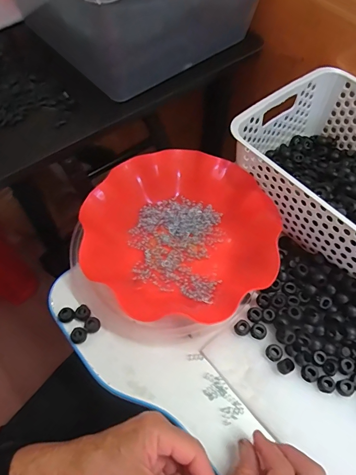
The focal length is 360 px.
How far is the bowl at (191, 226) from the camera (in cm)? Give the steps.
Opposite edges: (79, 221), (281, 221)
True span ≈ 24.7 cm
Span in pixels = 281 − 79 = 202 px
Distance from the camera = focal length × true span / span in pixels = 360 × 24.7 / 202 = 44.0 cm
